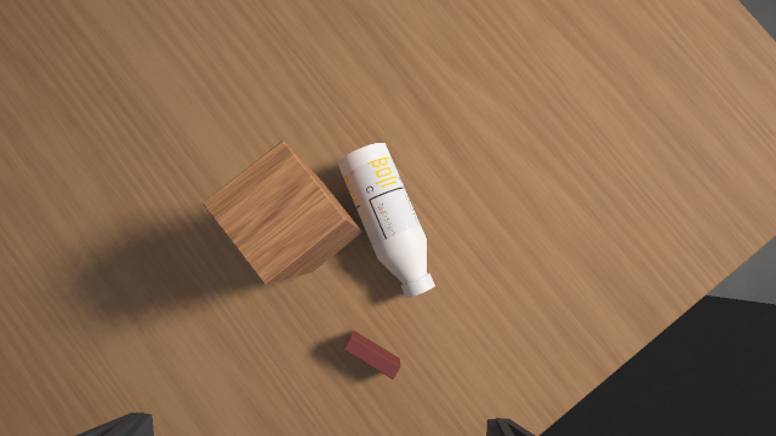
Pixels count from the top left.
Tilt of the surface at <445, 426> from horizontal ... 0 deg
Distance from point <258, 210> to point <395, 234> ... 15 cm
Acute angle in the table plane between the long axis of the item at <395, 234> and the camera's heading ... 20 deg
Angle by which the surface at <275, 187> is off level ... 0 deg
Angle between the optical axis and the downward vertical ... 5 deg
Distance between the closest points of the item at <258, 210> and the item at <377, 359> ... 7 cm
